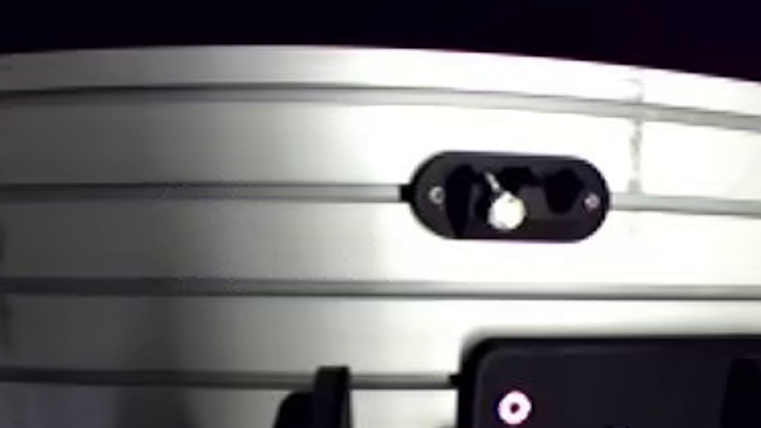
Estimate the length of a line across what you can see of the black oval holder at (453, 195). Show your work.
Physical size ≈ 11.0 cm
Opposite edges: (400, 193), (609, 200)
Size in pixels = √((609 − 400)² + (200 − 193)²) = 209 px
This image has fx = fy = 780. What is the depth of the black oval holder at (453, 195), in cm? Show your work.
Depth = focal length × physical size ÷ size in pixels = 780 × 11.0 ÷ 209 = 41.1 cm
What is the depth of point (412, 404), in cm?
42.2
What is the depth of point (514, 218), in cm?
35.4
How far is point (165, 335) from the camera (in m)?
0.400
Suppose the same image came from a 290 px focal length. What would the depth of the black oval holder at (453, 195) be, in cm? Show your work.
Depth = focal length × physical size ÷ size in pixels = 290 × 11.0 ÷ 209 = 15.3 cm
